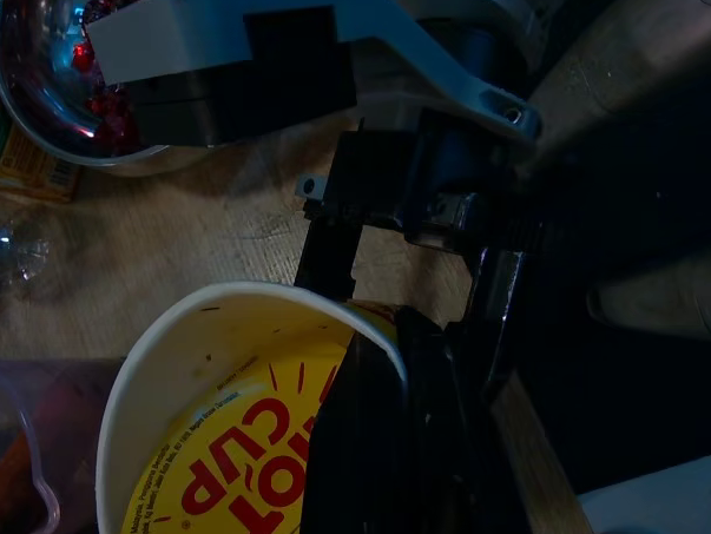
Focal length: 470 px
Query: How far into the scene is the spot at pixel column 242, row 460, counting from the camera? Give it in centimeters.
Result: 12.0 centimeters
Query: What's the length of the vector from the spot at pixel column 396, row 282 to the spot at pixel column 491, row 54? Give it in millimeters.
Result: 151 millimeters
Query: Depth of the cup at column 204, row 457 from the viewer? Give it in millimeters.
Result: 120 millimeters
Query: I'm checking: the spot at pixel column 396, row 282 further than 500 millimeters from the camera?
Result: Nope
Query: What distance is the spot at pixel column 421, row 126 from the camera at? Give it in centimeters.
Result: 13.2 centimeters
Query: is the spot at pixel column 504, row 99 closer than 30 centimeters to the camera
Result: Yep
